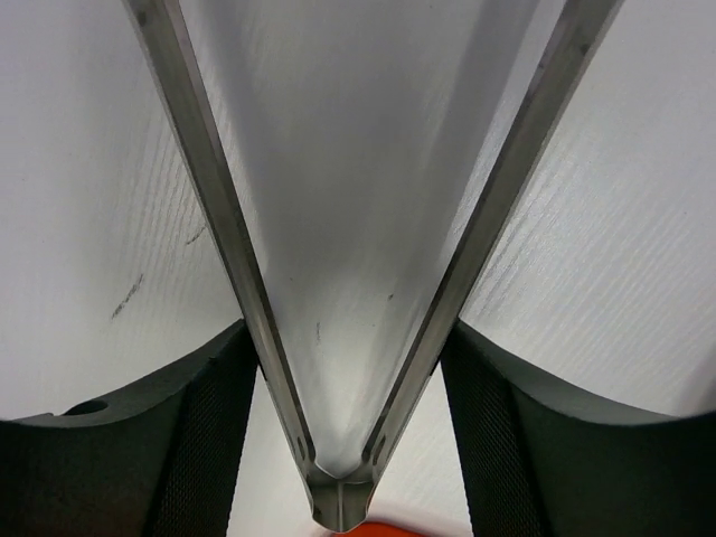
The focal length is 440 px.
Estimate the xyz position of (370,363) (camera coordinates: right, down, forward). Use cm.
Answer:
(0.4, 3.4, 16.1)

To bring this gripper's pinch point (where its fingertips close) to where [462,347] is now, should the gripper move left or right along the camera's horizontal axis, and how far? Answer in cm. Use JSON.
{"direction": "right", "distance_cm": 3.2}

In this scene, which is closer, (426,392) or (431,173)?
(431,173)

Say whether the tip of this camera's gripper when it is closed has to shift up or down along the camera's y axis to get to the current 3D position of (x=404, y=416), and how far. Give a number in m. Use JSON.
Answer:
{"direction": "down", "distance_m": 0.040}

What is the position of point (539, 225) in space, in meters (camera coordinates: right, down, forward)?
(0.054, -0.014, 0.132)

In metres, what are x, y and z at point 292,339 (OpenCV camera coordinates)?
(-0.024, 0.024, 0.155)

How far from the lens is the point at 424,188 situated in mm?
126

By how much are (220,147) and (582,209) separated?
105 mm

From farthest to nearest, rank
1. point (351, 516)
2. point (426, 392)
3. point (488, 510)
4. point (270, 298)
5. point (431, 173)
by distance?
point (351, 516)
point (426, 392)
point (270, 298)
point (431, 173)
point (488, 510)

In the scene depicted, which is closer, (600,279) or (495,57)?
(495,57)

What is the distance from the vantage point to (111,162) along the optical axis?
0.398 ft

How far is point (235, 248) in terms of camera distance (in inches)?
5.28

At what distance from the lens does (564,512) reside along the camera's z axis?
0.068 m

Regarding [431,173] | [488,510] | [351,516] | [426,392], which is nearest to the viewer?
[488,510]

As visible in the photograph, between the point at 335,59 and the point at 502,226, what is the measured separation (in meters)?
0.067

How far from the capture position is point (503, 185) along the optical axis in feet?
0.409

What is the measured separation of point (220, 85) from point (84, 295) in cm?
8.6

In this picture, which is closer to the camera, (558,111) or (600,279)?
(558,111)

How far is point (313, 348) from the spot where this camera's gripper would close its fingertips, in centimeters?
1.8

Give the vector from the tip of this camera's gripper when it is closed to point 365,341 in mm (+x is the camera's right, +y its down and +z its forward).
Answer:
(6, 7, 7)

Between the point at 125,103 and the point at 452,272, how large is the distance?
104 millimetres

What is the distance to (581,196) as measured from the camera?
0.127 meters

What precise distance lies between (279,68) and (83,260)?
8.7 centimetres

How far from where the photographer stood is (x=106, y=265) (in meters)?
0.139

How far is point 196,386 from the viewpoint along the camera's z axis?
88 millimetres

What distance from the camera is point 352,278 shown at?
0.465 ft

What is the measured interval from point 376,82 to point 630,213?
0.085 metres
